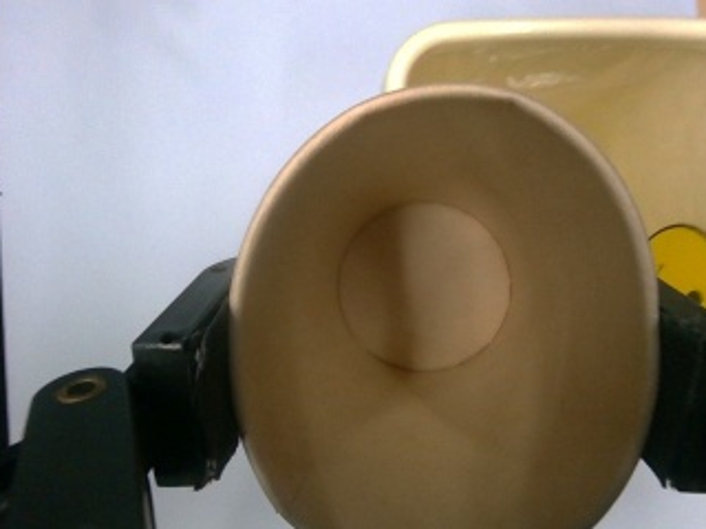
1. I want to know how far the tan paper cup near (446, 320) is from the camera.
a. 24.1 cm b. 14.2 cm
b
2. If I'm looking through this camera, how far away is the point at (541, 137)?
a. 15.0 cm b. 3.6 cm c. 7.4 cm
c
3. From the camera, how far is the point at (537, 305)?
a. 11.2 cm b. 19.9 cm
a
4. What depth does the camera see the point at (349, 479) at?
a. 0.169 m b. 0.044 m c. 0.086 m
c
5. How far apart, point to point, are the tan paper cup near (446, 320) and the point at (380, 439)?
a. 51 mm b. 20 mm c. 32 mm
a
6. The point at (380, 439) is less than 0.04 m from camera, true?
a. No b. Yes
a
